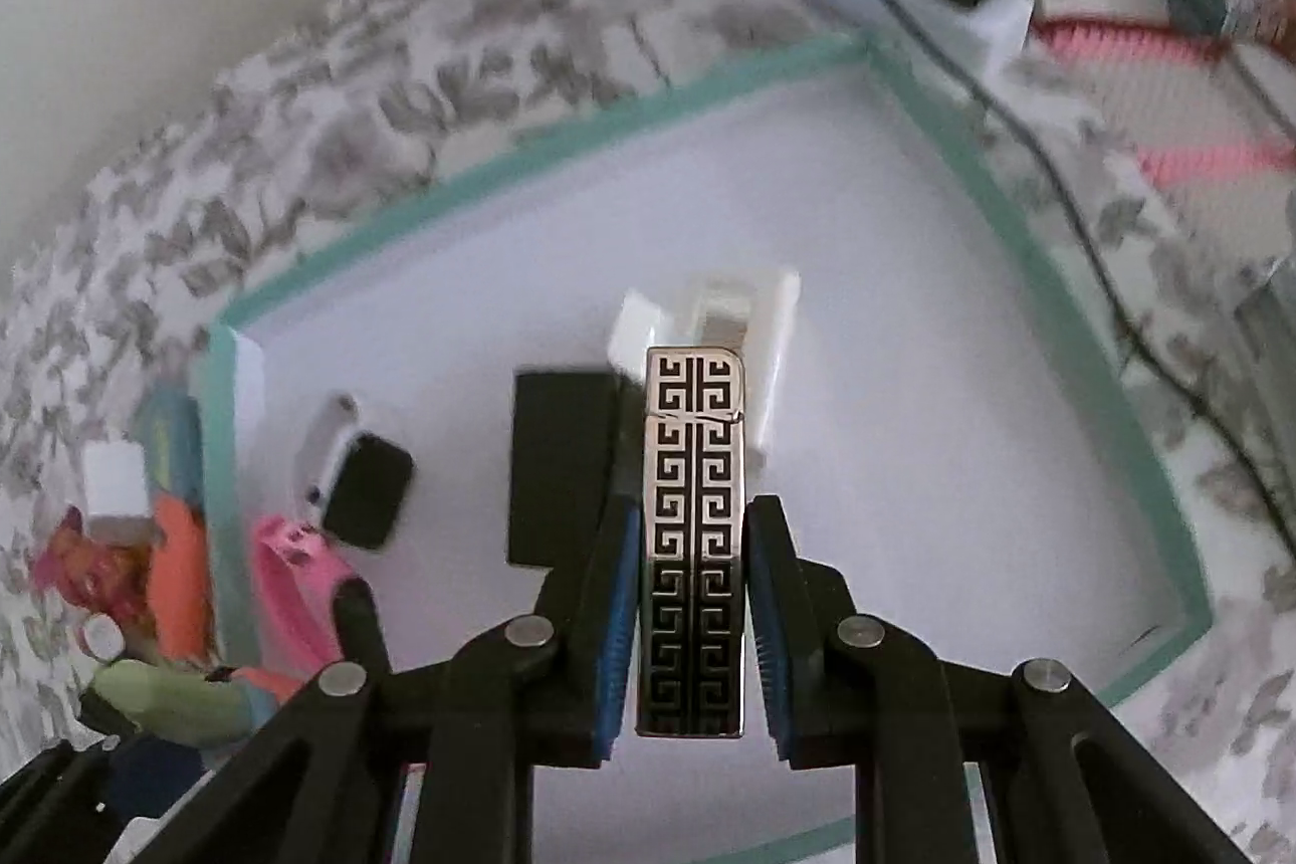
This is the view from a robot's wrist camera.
Planning a pinch grasp on the patterned lighter: how wide is it? roughly 0.018 meters
How far is the patterned lighter from me, looking through this camera? Around 0.108 meters.
What is the depth value of the tray? Roughly 0.169 meters from the viewpoint.
